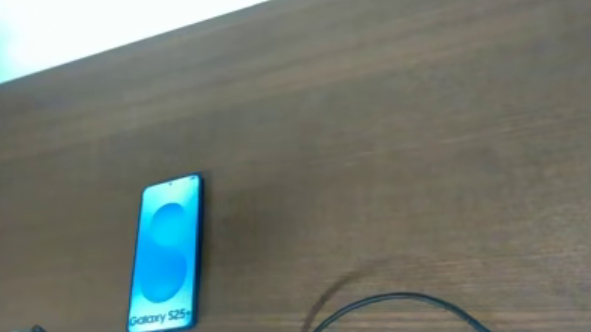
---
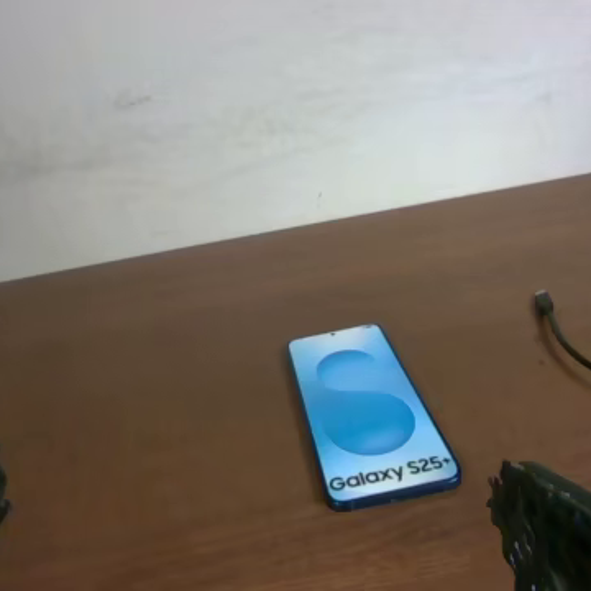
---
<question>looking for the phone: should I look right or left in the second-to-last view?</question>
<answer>left</answer>
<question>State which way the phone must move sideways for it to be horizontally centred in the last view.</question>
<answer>left</answer>
